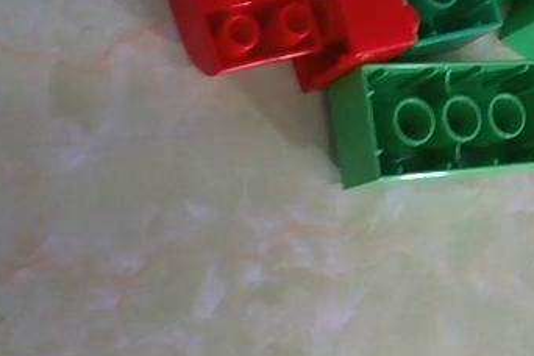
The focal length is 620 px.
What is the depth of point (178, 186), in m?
0.170
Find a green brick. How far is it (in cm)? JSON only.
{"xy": [406, 119], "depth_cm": 17.4}
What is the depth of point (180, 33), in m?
0.172
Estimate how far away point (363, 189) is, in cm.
18.7
